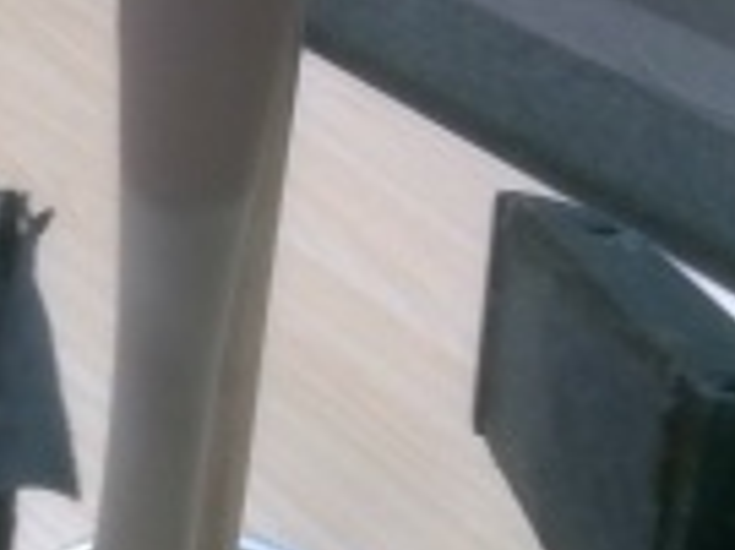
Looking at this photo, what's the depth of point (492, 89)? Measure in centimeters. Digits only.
196.5
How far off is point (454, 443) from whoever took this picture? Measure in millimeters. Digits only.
457
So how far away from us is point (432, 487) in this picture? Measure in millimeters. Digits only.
440
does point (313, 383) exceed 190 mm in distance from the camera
yes
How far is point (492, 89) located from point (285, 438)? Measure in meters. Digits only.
1.580
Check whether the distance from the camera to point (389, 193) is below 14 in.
no
